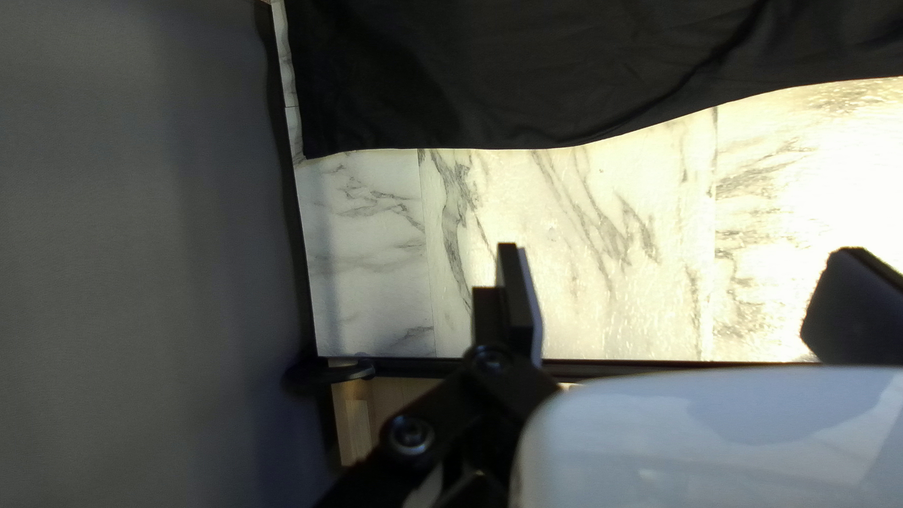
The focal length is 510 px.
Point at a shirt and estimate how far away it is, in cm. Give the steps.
Location: (565, 67)
Edge pixels: (296, 79), (856, 79)
Apparent size = 856 - 296 = 560 px
Physical size ≈ 55.9 cm
Distance = focal length · physical size / apparent size = 510 · 55.9 / 560 = 50.9 cm
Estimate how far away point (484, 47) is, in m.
0.529
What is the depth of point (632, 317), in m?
0.553
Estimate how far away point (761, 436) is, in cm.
6.7
